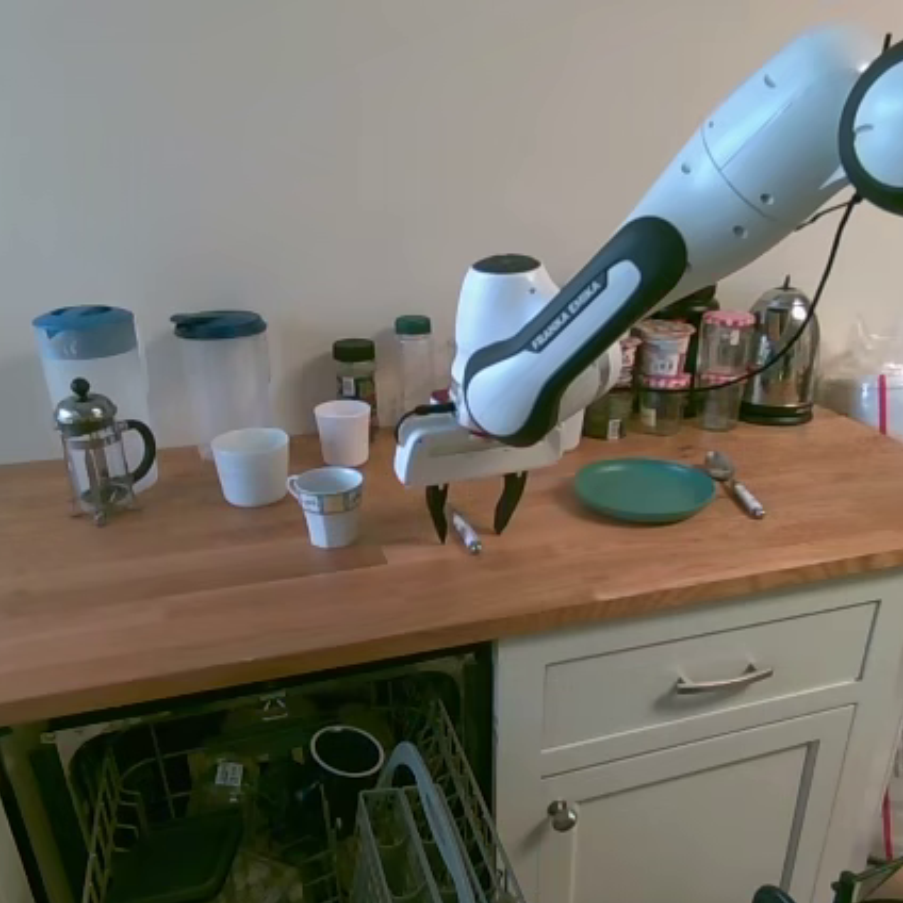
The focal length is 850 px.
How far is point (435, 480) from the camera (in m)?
0.95
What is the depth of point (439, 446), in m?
0.93
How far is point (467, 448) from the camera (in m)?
0.94
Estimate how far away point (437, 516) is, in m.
0.99
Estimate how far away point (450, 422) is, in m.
0.92
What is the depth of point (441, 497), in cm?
97.9
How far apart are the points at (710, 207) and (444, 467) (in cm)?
41.6
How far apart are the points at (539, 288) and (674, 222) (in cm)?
19.6
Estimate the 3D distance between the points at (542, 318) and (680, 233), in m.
0.13
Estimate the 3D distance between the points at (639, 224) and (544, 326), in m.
0.11
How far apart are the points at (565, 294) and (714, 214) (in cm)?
12.9
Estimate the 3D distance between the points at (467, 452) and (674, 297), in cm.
33.7
